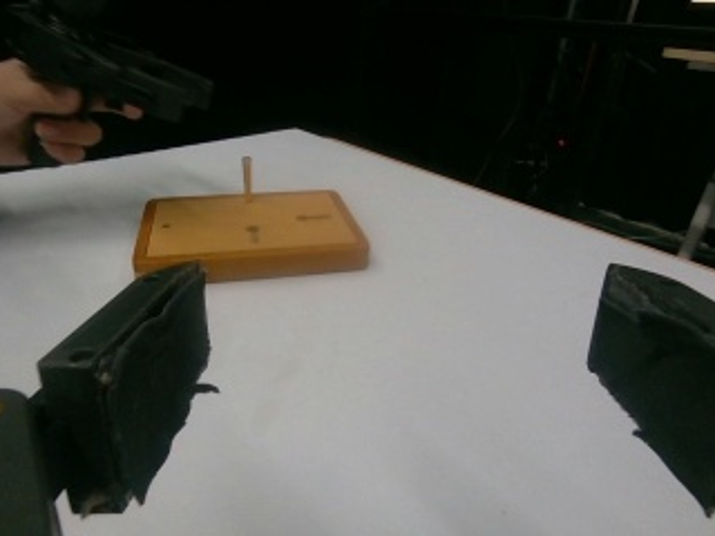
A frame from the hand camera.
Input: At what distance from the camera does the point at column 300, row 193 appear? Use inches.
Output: The point at column 300, row 193 sits about 17.9 inches away.
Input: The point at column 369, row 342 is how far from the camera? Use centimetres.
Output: Depth: 30.0 centimetres.
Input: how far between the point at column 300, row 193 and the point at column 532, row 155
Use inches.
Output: Around 83.0 inches.
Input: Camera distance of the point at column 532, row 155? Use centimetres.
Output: 231.1 centimetres.
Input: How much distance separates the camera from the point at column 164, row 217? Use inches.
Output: It's about 15.4 inches away.
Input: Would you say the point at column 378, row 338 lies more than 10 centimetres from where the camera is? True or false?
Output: True
